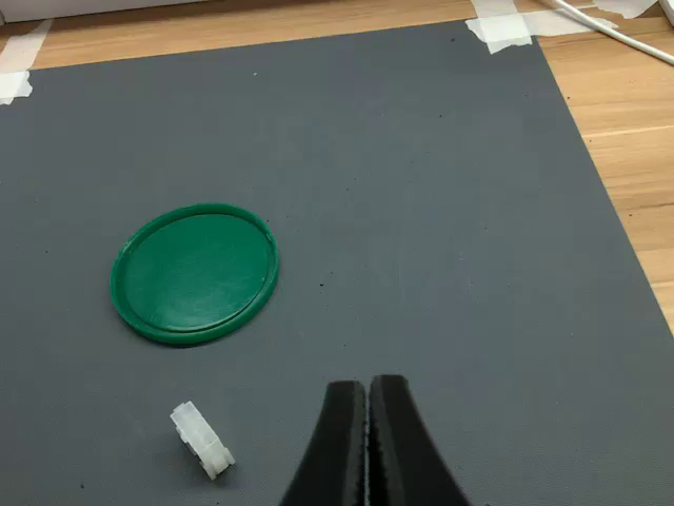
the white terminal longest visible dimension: 3.2 cm.
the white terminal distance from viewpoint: 25.7 cm.
